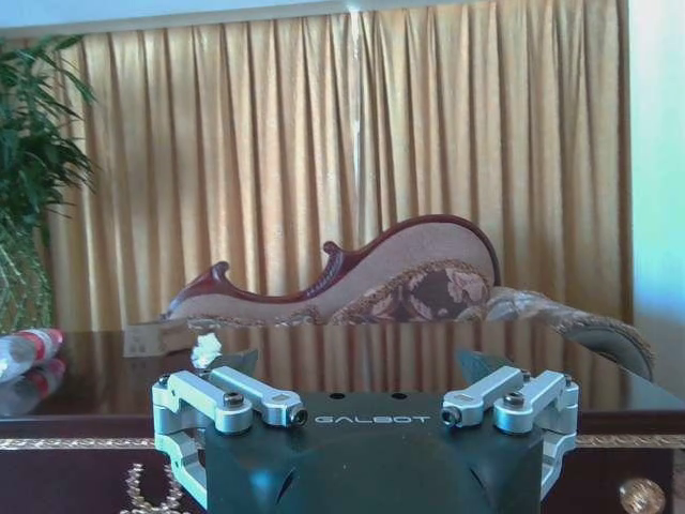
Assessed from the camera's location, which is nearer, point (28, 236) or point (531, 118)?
point (28, 236)

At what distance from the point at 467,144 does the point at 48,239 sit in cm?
244.2

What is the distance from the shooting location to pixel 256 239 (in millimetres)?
2614

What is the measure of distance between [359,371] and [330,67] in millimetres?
2335

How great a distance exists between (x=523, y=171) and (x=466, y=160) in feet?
1.144

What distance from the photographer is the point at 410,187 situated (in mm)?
2578

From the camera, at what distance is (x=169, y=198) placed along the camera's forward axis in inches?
104.09

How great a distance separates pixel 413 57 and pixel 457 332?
2243 mm

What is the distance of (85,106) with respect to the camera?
2625 millimetres

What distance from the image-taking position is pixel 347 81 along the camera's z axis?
2522 mm

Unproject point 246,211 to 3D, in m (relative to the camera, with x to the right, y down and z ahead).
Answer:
(-0.568, -0.299, 2.608)

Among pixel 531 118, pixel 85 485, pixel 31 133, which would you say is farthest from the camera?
pixel 531 118

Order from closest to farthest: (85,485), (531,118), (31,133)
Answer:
(85,485) < (31,133) < (531,118)

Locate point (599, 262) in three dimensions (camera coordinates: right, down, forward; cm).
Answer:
(157.1, 2.0, 249.5)

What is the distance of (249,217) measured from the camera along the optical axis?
2.606 m

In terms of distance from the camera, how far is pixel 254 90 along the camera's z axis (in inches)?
101.42

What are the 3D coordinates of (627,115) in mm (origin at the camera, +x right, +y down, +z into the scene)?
(1686, -841, 2418)

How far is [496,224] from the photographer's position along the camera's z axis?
2517 mm

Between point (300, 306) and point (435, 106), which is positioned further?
point (435, 106)

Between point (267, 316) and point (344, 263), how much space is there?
454 millimetres

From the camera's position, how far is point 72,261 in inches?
105.63

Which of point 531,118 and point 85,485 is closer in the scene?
point 85,485

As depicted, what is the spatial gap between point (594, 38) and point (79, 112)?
10.427 feet
